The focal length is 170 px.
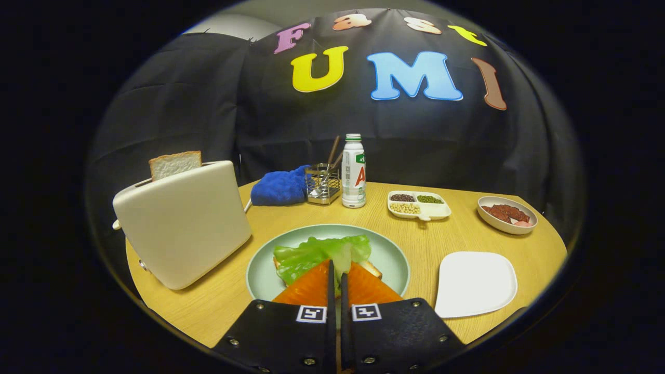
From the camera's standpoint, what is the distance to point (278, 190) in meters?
0.454

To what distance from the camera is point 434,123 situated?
0.495 meters

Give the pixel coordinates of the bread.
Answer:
(371,268)

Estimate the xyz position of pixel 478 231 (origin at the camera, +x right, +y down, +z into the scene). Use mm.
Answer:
(313, 96, 274)

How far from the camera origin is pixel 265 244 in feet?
0.735

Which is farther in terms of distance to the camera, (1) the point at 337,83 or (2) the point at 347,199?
(1) the point at 337,83

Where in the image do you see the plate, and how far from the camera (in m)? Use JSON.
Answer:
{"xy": [392, 255], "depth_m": 0.223}

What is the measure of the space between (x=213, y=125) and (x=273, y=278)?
1043 mm

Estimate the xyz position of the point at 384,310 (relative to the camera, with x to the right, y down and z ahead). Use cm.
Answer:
(2.2, 6.4, 6.1)

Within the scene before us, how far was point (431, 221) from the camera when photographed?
13.81 inches

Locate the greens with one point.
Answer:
(311, 254)

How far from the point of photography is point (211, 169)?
0.191 meters

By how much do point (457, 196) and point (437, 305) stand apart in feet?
1.547

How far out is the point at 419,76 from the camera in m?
0.432

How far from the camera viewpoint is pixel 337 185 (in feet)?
1.695

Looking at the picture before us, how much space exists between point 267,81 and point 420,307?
1105 millimetres

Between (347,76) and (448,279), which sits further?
(347,76)

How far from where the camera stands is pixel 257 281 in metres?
0.167

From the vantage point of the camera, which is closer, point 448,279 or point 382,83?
point 448,279

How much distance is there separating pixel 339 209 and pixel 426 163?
393 millimetres
